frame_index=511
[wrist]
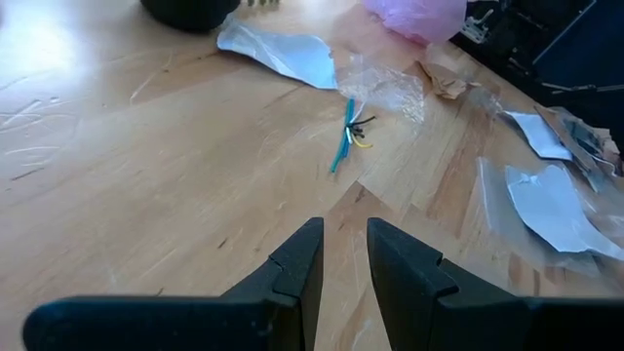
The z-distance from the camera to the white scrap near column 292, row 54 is 0.295 metres.
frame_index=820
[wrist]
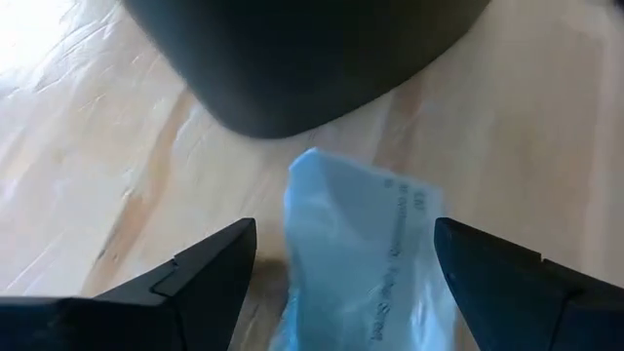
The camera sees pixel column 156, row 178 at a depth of 0.123 metres.
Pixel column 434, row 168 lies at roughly 0.127 metres from the camera.
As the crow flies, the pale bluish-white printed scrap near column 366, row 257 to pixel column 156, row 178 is 0.086 metres.
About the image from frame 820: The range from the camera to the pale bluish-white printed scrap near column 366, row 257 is 0.112 metres.
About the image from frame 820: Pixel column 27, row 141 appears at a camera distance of 0.126 metres.
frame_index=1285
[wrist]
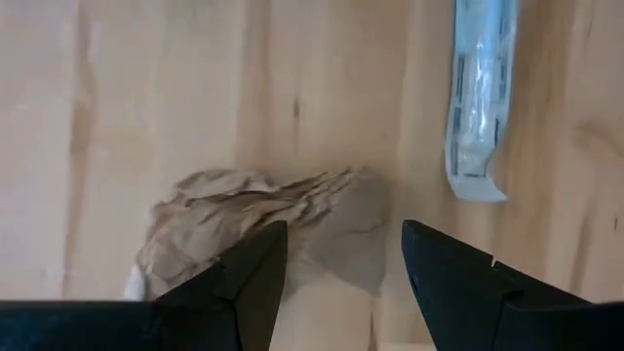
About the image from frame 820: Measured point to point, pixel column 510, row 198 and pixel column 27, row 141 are 0.194 metres apart.
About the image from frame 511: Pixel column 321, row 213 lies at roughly 0.199 metres from the camera.
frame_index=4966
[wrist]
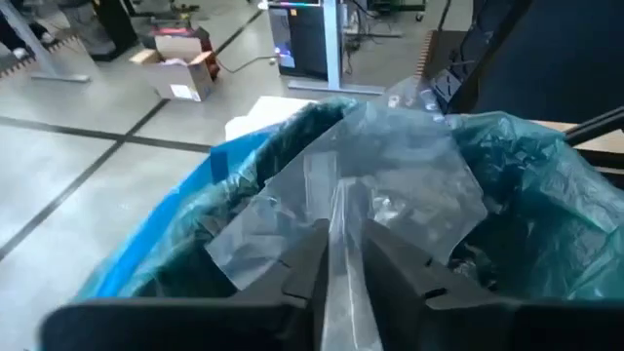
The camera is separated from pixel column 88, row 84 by 2.899 metres.
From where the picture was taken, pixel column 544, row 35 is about 0.960 metres away.
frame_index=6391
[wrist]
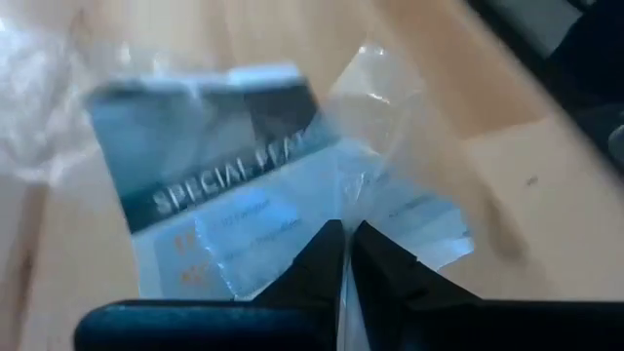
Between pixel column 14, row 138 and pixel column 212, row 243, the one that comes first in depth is pixel column 212, row 243.
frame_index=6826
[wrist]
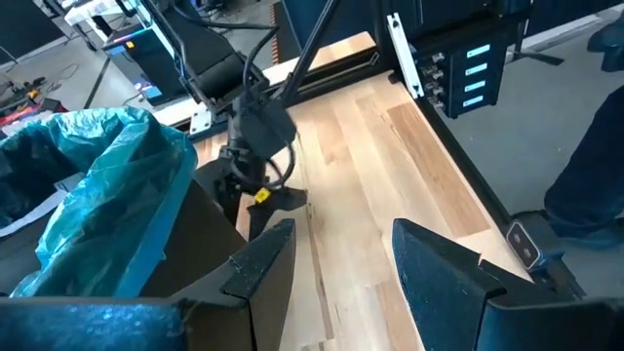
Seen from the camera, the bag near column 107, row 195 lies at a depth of 0.194 metres.
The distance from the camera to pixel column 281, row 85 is 0.685 metres.
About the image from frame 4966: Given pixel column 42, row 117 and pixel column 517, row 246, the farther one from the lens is pixel column 42, row 117.
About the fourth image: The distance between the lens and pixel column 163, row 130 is 2.264 metres.
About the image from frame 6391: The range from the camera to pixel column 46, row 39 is 0.184 metres.
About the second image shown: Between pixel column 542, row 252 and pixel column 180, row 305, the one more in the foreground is pixel column 180, row 305.
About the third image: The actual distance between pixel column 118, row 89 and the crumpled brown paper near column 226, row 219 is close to 0.088 metres.
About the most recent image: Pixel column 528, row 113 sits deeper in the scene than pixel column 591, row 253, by 0.411 metres.
